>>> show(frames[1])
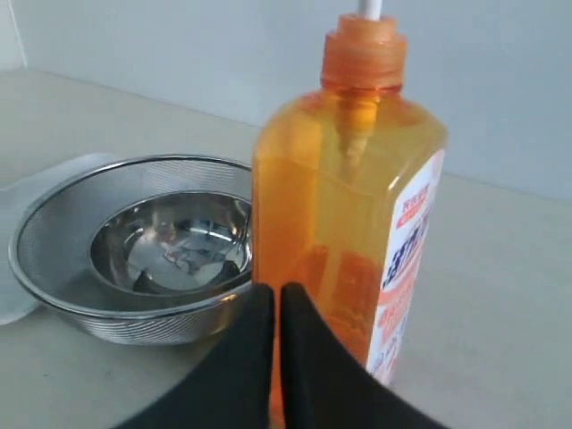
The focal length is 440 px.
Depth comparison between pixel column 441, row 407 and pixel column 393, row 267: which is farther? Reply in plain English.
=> The more distant is pixel column 441, row 407.
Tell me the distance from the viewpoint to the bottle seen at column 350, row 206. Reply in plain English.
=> Depth: 7.6 in.
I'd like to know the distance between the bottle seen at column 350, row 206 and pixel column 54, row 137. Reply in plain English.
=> Around 23.8 in.
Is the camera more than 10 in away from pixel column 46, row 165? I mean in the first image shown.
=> yes
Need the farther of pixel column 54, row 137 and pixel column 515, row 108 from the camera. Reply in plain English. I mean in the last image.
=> Farther: pixel column 54, row 137
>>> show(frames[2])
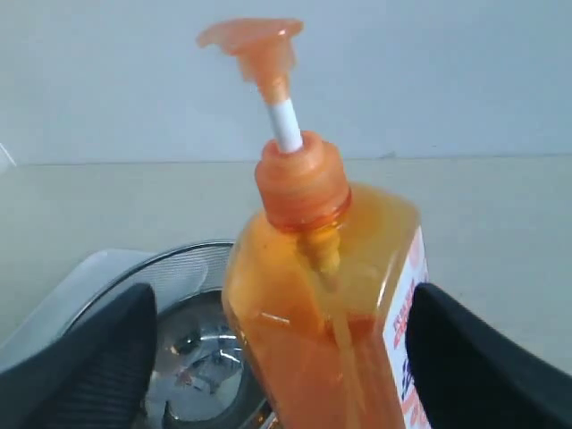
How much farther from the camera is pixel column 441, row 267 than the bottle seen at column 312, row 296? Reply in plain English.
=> Depth difference is 9.6 in.
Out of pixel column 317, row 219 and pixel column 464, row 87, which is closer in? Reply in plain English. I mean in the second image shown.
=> The closer one is pixel column 317, row 219.
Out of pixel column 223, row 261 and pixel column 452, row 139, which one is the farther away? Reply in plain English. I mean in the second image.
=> I'd go with pixel column 452, row 139.
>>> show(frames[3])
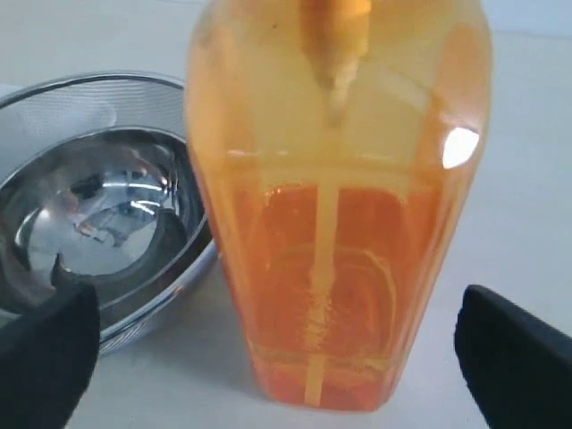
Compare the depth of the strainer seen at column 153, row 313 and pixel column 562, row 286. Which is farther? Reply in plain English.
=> The more distant is pixel column 562, row 286.
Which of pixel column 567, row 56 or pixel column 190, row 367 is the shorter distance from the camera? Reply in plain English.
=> Closer: pixel column 190, row 367
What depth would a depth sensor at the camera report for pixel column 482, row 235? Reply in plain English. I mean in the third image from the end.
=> Looks like 18.6 in.
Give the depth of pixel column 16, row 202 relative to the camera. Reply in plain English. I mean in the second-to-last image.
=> It's about 31.9 in away.
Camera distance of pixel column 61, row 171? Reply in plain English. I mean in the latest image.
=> Depth: 11.1 in.
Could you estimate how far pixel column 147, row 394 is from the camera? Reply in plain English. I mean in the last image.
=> The camera is 10.0 in from pixel column 147, row 394.
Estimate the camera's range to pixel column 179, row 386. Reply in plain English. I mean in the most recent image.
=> 10.1 in, roughly.
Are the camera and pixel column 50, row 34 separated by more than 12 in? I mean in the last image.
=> yes
